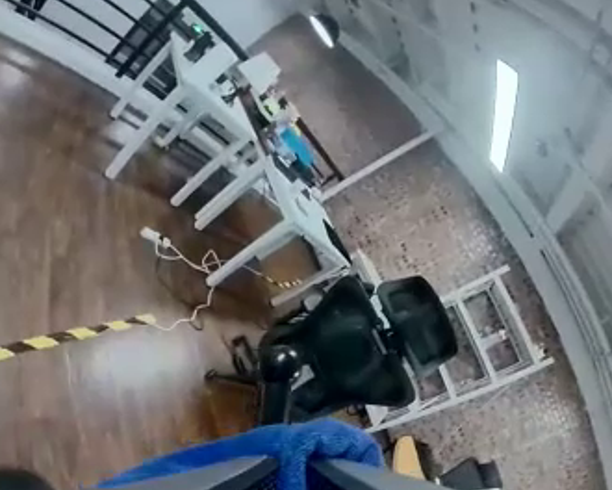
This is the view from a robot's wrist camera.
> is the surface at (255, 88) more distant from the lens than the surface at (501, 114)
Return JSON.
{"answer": false}
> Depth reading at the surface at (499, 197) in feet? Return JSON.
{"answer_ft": 10.6}
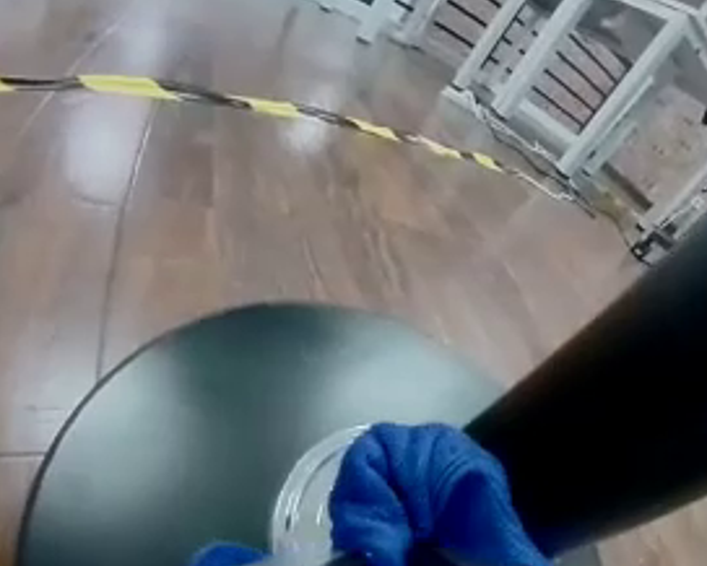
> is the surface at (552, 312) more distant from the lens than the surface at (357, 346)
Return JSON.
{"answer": true}
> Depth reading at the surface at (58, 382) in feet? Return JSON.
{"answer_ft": 0.5}
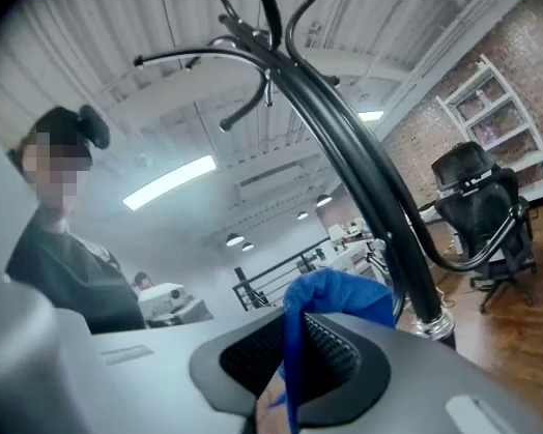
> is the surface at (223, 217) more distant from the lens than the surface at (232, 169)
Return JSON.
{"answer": true}
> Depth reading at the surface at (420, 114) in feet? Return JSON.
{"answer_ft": 6.4}
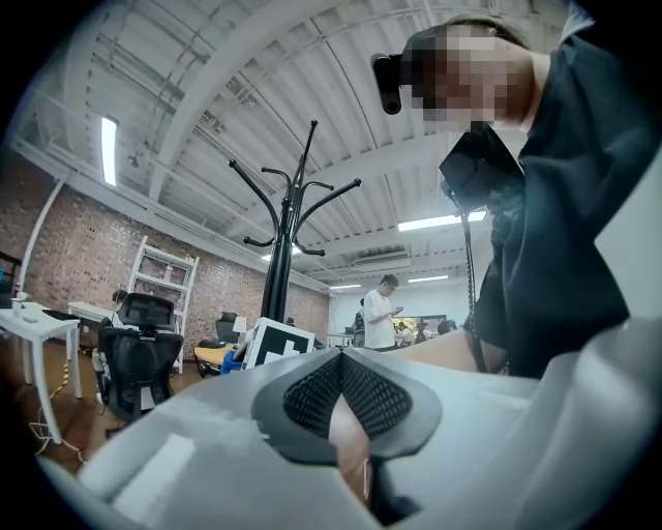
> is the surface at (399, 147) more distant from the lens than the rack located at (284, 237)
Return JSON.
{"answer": true}
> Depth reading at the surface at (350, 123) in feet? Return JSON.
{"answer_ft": 4.2}
